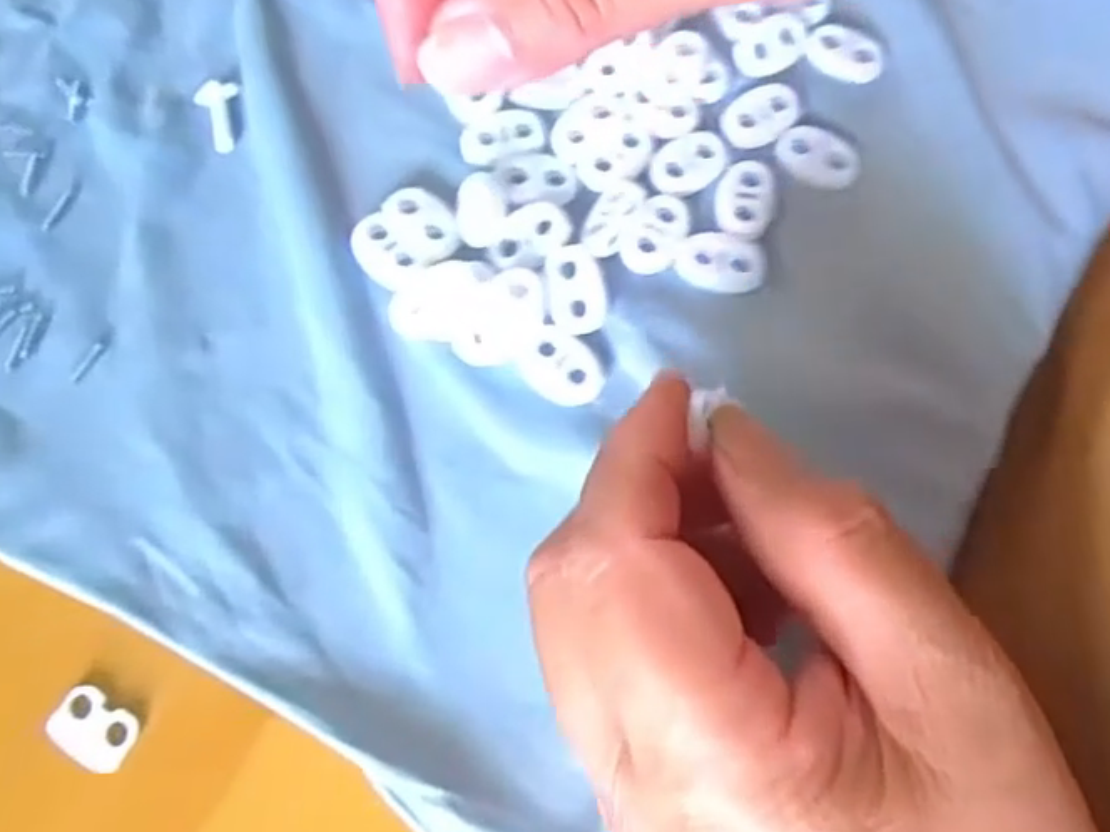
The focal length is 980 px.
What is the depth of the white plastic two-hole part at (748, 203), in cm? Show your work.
Opposite edges: (744, 160), (745, 237)
Physical size ≈ 2.0 cm
Size in the image = √((745 − 744)² + (237 − 160)²) = 77 px
Distance = focal length × physical size ÷ size in the image = 980 × 2.0 ÷ 77 = 25.5 cm
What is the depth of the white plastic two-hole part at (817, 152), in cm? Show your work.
Opposite edges: (774, 156), (859, 156)
Physical size ≈ 2.3 cm
Size in the image = 859 − 774 = 85 px
Distance = focal length × physical size ÷ size in the image = 980 × 2.3 ÷ 85 = 26.5 cm
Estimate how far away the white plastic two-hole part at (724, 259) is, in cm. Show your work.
Opposite edges: (673, 263), (765, 263)
Physical size ≈ 2.4 cm
Size in the image = 765 − 673 = 92 px
Distance = focal length × physical size ÷ size in the image = 980 × 2.4 ÷ 92 = 25.6 cm
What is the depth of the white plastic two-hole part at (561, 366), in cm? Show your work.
Opposite edges: (528, 346), (598, 395)
Physical size ≈ 2.1 cm
Size in the image = √((598 − 528)² + (395 − 346)²) = 85 px
Distance = focal length × physical size ÷ size in the image = 980 × 2.1 ÷ 85 = 24.2 cm
